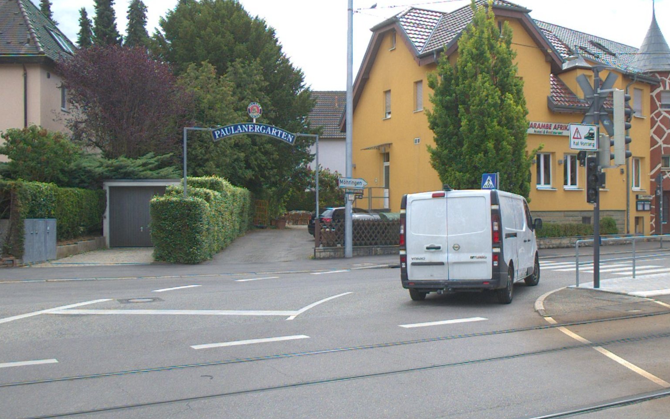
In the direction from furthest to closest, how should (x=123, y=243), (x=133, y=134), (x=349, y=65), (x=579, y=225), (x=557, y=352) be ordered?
(x=579, y=225)
(x=133, y=134)
(x=123, y=243)
(x=349, y=65)
(x=557, y=352)

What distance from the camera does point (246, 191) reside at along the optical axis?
3411 centimetres

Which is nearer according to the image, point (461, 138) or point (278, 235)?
point (461, 138)

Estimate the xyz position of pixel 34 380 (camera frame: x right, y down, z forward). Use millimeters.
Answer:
(-2877, 1557, 6876)

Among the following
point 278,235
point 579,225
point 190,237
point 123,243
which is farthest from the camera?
point 278,235

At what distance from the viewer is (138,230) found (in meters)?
26.8

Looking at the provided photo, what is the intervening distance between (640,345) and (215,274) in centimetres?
1350

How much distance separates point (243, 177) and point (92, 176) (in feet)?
37.5

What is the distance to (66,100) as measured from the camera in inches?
1325

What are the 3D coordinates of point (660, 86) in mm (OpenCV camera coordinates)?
(16346, -5872, 35159)

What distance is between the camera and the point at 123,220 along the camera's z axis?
26779mm

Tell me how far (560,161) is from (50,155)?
2128 cm

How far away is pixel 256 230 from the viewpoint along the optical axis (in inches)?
1511

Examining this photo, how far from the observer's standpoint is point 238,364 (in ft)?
24.7

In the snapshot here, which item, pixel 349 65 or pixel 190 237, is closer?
pixel 190 237

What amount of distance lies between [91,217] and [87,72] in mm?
7829

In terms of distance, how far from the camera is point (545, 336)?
355 inches

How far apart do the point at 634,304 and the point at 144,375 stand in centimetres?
849

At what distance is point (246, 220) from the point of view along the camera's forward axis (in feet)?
116

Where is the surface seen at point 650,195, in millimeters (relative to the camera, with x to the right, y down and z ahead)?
(15753, -653, 34979)

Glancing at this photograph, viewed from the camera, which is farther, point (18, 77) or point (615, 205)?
point (615, 205)

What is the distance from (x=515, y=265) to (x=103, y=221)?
1809 cm

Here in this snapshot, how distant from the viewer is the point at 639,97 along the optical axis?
34840 millimetres
